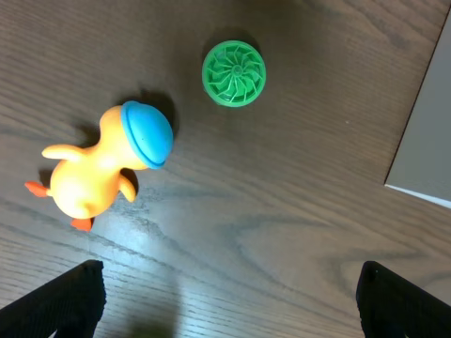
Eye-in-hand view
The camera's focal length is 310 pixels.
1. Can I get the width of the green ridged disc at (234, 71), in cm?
5.1 cm
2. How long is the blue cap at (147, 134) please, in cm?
5.0 cm
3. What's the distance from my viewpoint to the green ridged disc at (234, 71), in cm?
23.8 cm
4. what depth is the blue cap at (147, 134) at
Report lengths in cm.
21.6 cm
